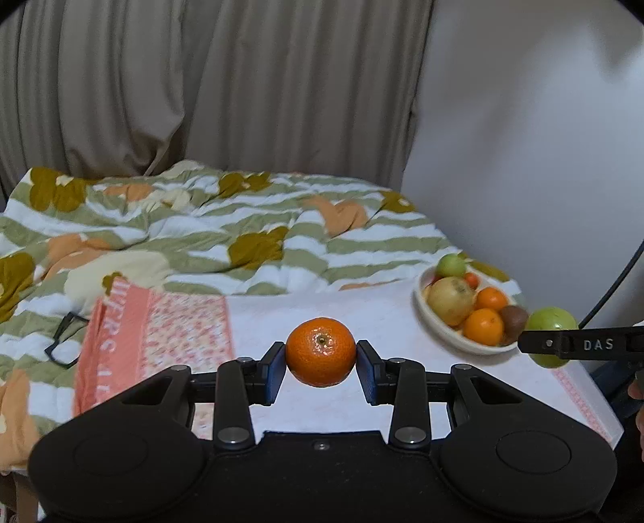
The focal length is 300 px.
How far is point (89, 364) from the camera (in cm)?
24.7
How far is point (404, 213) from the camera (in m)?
1.154
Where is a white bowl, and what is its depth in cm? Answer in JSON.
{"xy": [443, 331], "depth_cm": 37.3}
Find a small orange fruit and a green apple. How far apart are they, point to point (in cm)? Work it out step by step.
Small orange fruit: at (320, 347), depth ≈ 13.4 cm
Green apple: at (548, 318), depth ≈ 19.6 cm
Difference in the image plane ≈ 18.8 cm
Depth difference = 19.6 - 13.4 = 6.2 cm
Distance = √(difference in the image plane² + depth difference²) = √(18.8² + 6.2²) = 19.8 cm
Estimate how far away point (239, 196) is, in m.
1.042
